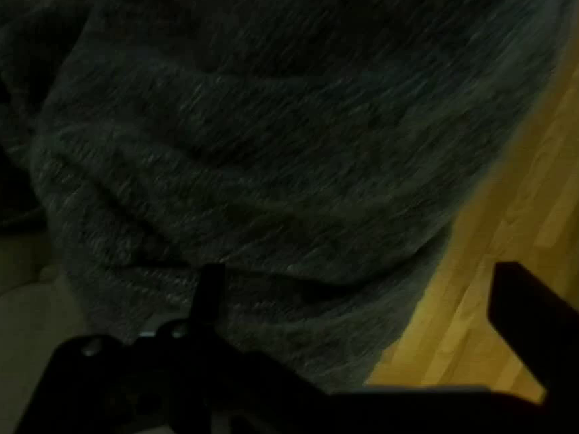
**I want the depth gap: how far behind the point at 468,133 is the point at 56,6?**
Roughly 150 millimetres farther from the camera.

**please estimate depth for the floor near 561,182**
1117 millimetres, roughly.

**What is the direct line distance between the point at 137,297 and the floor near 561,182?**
About 1089 millimetres.

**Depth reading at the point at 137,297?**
283 millimetres from the camera.

